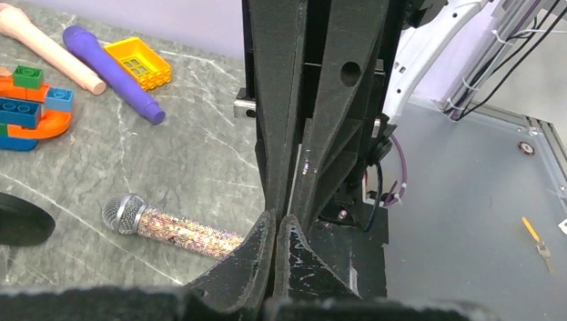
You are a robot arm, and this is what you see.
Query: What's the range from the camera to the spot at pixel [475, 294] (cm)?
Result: 55 centimeters
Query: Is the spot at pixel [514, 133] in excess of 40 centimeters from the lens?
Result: yes
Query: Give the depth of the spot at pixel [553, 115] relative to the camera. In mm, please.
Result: 1006 millimeters
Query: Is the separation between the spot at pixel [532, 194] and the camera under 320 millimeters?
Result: no
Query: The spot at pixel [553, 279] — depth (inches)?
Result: 24 inches
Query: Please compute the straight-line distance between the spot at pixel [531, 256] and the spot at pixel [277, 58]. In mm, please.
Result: 662 millimeters
